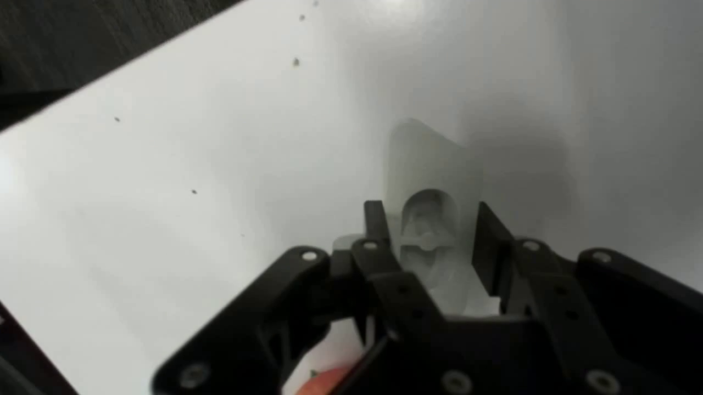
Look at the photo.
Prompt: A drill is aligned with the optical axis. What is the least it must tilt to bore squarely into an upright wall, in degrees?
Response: 71

